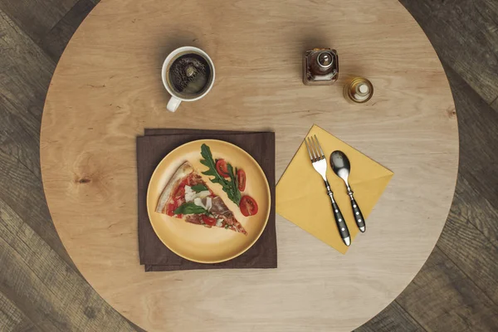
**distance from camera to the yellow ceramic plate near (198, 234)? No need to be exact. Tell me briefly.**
0.90m from the camera.

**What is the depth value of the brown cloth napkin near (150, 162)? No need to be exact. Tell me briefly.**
Around 0.88m.

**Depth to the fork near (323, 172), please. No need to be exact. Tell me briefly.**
0.89m from the camera.

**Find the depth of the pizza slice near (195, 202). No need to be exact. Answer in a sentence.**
The depth is 0.89m.

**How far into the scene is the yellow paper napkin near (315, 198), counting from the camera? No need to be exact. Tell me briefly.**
Somewhere near 0.89m.

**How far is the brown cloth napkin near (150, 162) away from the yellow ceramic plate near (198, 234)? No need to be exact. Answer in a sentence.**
My estimate is 0.15m.

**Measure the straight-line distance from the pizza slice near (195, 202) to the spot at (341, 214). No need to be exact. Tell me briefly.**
About 0.25m, straight-line.

